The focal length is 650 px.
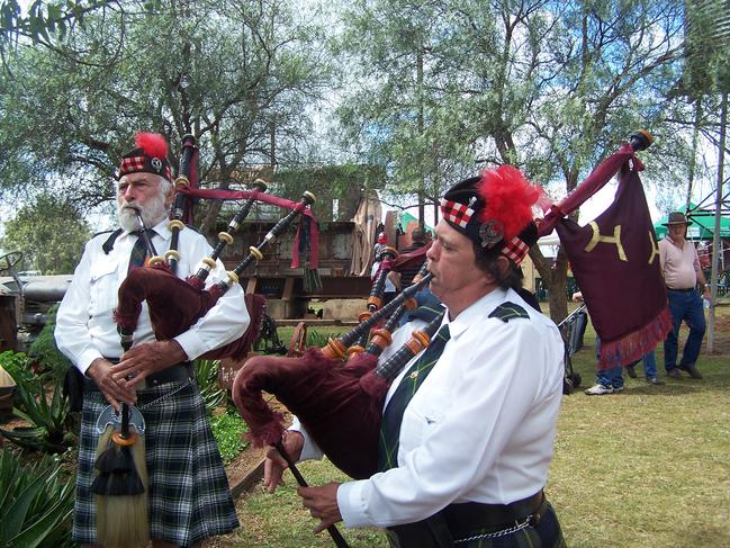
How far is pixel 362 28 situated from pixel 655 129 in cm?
427

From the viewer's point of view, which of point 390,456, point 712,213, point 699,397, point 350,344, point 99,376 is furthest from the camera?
point 712,213

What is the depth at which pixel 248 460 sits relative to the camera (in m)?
4.52

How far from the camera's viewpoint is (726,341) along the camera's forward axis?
10.5 metres

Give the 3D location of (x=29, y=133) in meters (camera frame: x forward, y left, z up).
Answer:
(8.42, 4.31, 1.81)

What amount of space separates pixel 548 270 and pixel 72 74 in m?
6.71

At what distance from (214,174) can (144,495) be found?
7.86m

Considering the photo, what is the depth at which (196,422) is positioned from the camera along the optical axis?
2576 millimetres

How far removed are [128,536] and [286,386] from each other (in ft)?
3.92

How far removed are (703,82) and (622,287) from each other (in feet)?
22.3

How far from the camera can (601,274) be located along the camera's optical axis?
2.52m

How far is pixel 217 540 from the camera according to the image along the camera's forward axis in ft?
10.7

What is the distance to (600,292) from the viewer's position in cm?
248

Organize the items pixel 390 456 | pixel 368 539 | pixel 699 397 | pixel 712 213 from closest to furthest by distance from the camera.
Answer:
pixel 390 456 → pixel 368 539 → pixel 699 397 → pixel 712 213

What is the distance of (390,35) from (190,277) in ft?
25.2

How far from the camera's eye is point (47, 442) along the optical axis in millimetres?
4418

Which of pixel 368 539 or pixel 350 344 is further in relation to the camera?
pixel 368 539

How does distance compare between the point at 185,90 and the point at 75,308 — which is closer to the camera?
the point at 75,308

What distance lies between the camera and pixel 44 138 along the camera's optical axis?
27.9ft

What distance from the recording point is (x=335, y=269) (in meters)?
13.7

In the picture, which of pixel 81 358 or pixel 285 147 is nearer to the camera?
pixel 81 358

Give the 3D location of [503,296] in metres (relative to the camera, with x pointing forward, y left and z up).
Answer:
(1.54, -0.32, -0.05)

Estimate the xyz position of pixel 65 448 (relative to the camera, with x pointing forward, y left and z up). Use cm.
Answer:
(445, 203, -118)
